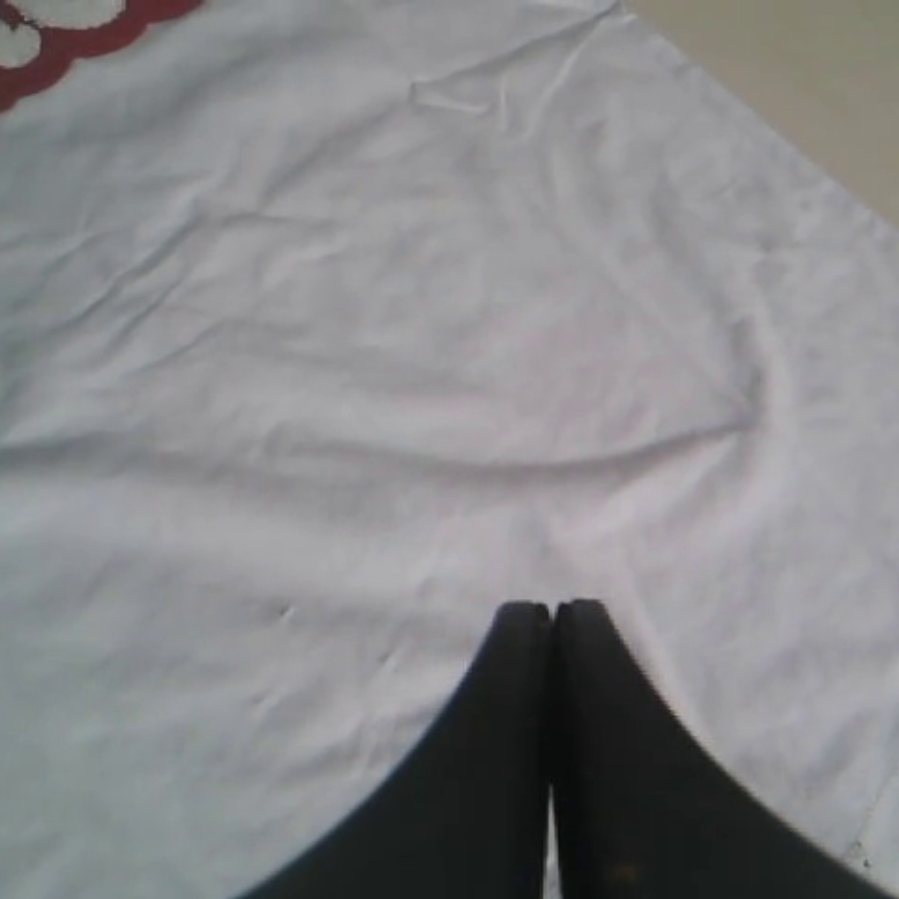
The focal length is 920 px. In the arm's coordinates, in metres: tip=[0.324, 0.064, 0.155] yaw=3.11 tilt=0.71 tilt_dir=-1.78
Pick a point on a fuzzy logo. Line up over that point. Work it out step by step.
Fuzzy logo: at (14, 47)
Spot straight below the gripper: (458, 705)
Error right in the picture ≈ -0.159 m
Error up in the picture ≈ 0.212 m
Picture right, in the arm's axes = (cos(yaw), sin(yaw)) = (cos(3.11), sin(3.11)) = (-1.000, 0.032)
Picture up, in the arm's axes = (-sin(yaw), cos(yaw)) = (-0.032, -1.000)
Move = error right · picture right + error up · picture up = -0.159 · (-1.000, 0.032) + 0.212 · (-0.032, -1.000) = (0.152, -0.217) m
New position = tip + move = (0.324, 0.064) + (0.152, -0.217) = (0.476, -0.153) m
Length of the move = √(0.152² + (-0.217)²) = 0.265 m
Lined up to begin with (within 0.02 m)? 0.265 ≥ 0.02, so no
